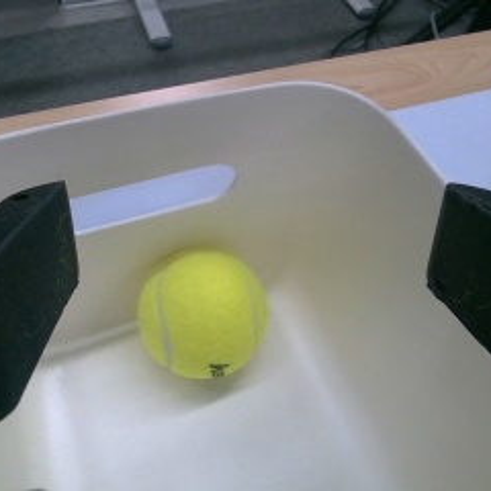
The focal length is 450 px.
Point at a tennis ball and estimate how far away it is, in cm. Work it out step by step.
Pixel: (201, 305)
Endpoints: (202, 250), (202, 377)
Size in the image = 377 - 250 = 127 px
True size ≈ 6.2 cm
Depth = focal length * true size / size in the image = 450 * 6.2 / 127 = 22.0 cm
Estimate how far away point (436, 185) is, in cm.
15.3
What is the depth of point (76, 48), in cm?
141.3
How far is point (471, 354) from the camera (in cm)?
17.0
